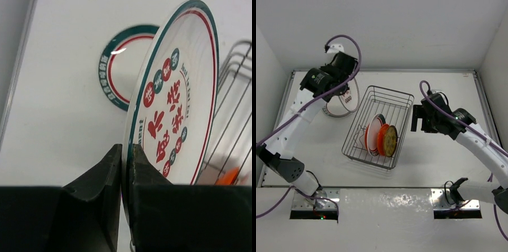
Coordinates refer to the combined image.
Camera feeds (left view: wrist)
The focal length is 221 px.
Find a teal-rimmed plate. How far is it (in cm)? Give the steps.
Location: (121, 60)
Edge pixels: (107, 98), (136, 25)
Size in pixels = √((136 − 107)² + (98 − 25)²) = 79 px
Real size ≈ 17.9 cm
Depth = focal length × real size / size in pixels = 221 × 17.9 / 79 = 50.1 cm
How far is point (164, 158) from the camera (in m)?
0.20
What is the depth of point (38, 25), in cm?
54.4
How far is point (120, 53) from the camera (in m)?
0.50
